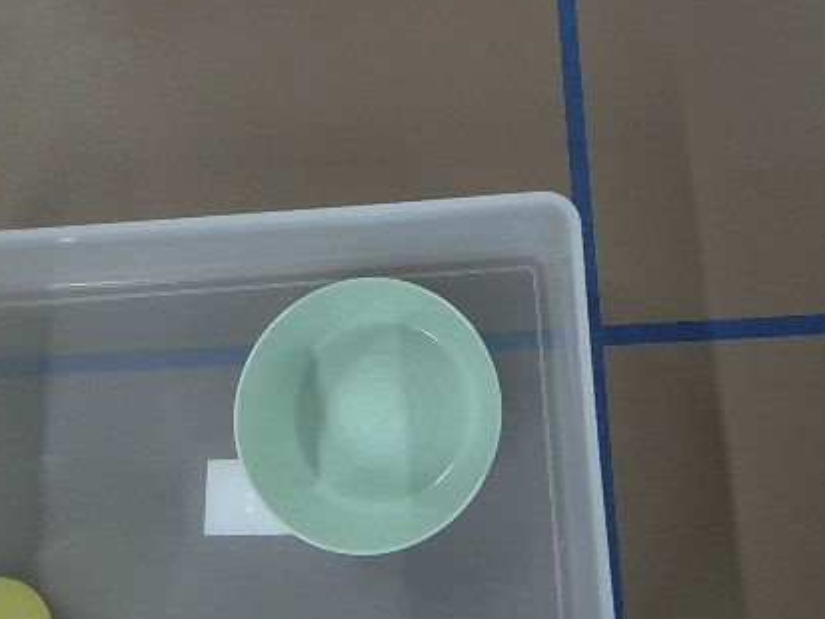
Q: Does the pale green bowl stretch wider than 23cm?
A) Yes B) No
A: B
Q: How far back from the lens is the white label?
A) 45cm B) 30cm
A: A
Q: Straight-line distance, the white label at column 248, row 498 to the pale green bowl at column 368, row 414?
A) 13cm B) 7cm
A: B
